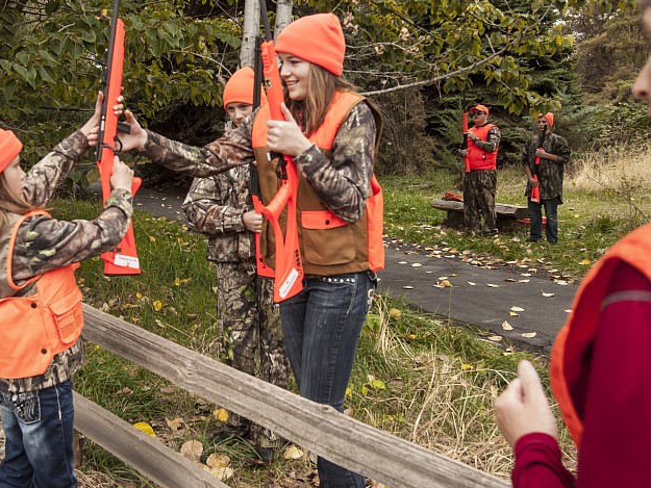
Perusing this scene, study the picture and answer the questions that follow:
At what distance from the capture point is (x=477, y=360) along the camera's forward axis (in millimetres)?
5363

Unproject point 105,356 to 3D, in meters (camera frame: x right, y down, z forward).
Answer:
(-1.46, 0.75, 4.65)

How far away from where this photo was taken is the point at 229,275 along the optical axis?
407cm

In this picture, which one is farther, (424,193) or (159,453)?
(424,193)

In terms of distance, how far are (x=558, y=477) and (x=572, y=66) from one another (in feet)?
61.8

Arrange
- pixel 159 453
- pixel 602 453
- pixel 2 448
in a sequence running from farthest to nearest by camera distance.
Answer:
1. pixel 2 448
2. pixel 159 453
3. pixel 602 453

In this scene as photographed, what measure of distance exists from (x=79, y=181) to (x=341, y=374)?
4.76 metres

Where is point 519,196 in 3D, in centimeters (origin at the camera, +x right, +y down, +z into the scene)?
(403, -104, 1552)

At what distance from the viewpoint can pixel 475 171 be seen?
418 inches

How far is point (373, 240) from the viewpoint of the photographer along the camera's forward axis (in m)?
2.74

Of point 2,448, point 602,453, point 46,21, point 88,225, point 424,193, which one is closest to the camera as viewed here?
point 602,453

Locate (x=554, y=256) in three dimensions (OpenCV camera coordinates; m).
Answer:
(2.87, 0.13, 9.49)

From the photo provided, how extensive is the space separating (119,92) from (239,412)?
1363 mm

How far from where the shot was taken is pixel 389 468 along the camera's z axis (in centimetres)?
212

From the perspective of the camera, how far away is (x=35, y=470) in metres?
2.49

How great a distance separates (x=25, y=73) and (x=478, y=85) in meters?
15.2

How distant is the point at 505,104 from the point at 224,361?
3.37 m

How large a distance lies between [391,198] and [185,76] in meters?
9.57

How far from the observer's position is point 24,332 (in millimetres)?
2413

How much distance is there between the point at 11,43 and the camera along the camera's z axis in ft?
15.8

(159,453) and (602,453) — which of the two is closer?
(602,453)

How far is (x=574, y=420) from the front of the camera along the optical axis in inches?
40.5

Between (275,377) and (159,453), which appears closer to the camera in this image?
(159,453)
